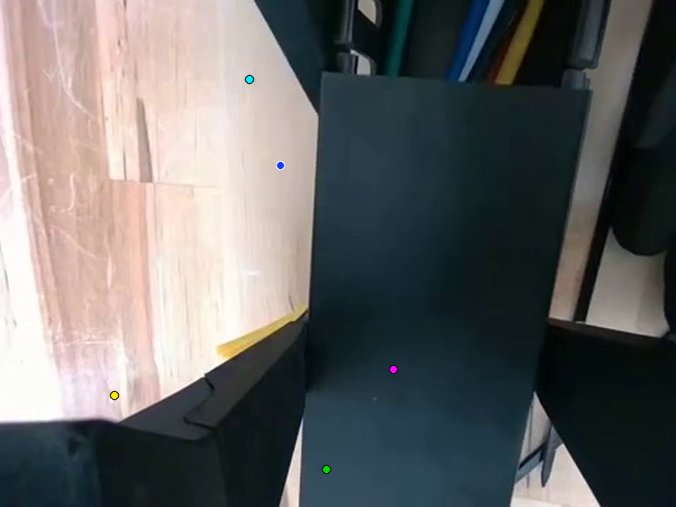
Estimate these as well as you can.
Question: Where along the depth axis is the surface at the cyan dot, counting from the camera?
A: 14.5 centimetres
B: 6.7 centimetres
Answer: A

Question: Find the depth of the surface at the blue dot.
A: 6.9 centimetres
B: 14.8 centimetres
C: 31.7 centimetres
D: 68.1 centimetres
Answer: B

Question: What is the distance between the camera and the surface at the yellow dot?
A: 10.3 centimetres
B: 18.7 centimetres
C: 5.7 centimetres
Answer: B

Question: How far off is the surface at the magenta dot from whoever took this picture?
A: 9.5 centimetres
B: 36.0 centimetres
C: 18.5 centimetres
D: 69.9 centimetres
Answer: A

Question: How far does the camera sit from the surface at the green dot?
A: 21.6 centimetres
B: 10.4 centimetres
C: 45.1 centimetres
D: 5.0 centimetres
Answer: B

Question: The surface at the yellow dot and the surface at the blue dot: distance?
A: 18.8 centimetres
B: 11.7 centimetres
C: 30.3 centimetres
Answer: B

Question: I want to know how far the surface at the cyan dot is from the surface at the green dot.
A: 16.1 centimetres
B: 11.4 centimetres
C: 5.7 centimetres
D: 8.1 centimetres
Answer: B

